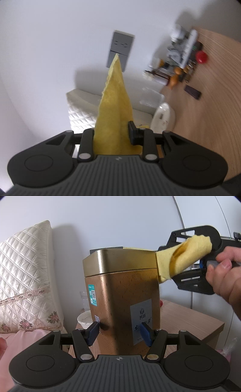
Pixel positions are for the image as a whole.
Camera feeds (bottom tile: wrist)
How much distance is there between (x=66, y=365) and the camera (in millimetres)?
49

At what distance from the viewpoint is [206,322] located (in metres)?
0.245

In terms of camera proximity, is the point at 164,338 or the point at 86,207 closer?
the point at 164,338

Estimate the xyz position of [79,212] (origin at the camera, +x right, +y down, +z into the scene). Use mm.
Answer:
(-229, -459, 458)

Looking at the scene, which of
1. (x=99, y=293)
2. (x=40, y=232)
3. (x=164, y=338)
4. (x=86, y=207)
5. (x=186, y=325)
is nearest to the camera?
(x=164, y=338)

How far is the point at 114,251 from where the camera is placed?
12.0cm

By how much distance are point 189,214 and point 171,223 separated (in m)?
0.157

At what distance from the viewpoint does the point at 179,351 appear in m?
0.062

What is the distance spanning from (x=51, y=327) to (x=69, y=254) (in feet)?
1.163

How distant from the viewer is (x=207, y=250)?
0.120 meters

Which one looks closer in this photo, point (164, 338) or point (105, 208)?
point (164, 338)

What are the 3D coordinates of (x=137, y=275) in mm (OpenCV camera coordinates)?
(21, -26, 140)

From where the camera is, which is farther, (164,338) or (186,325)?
(186,325)

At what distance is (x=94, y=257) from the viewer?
0.123m

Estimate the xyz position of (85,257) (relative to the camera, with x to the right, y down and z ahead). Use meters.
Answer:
(-0.174, -0.194, 0.517)

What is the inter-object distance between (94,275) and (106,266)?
2.2 cm

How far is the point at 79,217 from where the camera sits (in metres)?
0.467

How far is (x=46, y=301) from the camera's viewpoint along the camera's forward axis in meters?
0.387

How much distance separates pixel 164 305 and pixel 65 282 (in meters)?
0.468

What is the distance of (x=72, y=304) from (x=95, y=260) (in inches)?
18.46

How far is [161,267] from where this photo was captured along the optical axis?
6.54 inches

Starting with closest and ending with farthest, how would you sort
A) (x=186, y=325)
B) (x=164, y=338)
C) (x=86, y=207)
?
(x=164, y=338)
(x=186, y=325)
(x=86, y=207)

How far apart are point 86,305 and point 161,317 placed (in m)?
0.301
